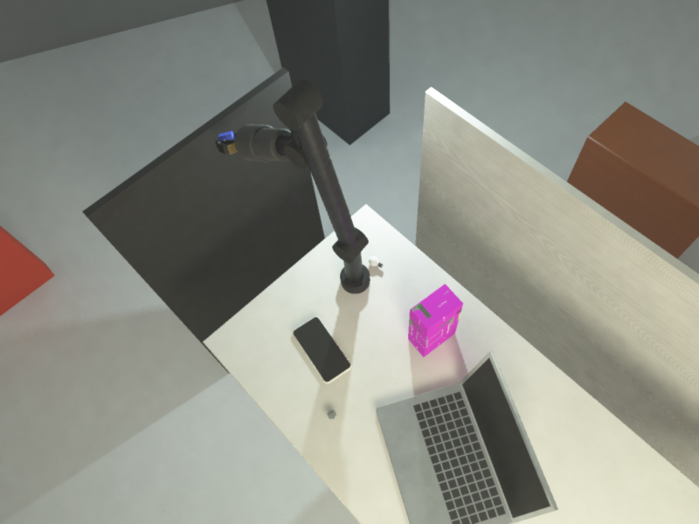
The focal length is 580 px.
Prompt: How much distance lies between the phone @ <321, 349> and the laptop @ <465, 453>, point to point?
(A) 0.6 m (B) 0.4 m
Response: B

Prompt: If you measured from the camera, would the surface at <335, 50> or the box @ <434, 320> be closer?
(A) the box @ <434, 320> (B) the surface at <335, 50>
Response: A

Prompt: How far off is the surface at <35, 371> from whoever took this picture?
(A) 1.1 m (B) 2.4 m
Response: B

